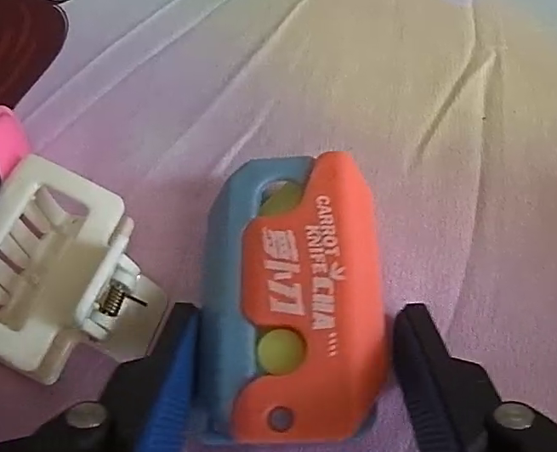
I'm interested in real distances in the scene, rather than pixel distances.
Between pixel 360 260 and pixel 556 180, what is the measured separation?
2.91 inches

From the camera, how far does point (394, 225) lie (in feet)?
0.453

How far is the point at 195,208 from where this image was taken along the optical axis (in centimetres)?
14.3

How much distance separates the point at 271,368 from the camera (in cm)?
10.6

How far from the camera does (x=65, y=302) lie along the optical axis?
111 mm

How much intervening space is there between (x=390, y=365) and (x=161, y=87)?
11.5cm

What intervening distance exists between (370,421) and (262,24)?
14.4 centimetres

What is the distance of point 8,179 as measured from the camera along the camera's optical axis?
0.391 ft

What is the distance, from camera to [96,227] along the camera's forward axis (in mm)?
120

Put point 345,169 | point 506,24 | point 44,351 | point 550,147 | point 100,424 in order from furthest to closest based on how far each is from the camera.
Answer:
1. point 506,24
2. point 550,147
3. point 345,169
4. point 44,351
5. point 100,424

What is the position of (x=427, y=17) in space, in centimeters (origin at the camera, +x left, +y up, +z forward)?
(-5.7, 7.9, 18.4)

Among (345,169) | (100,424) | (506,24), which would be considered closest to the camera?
(100,424)

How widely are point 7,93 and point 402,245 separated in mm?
150

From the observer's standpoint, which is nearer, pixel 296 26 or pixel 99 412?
pixel 99 412

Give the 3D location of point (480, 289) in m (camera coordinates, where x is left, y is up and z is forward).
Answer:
(-0.052, -0.017, 0.127)

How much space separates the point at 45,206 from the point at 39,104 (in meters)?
0.067

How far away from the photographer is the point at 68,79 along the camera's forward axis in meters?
0.174

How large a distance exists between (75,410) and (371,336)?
6.1 cm

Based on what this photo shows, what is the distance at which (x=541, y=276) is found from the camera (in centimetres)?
12.6

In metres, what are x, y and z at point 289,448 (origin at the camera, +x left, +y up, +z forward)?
(-0.002, -0.051, 0.111)

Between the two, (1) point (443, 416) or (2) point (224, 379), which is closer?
(1) point (443, 416)

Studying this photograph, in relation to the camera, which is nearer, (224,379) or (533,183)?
(224,379)

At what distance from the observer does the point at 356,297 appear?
110 mm
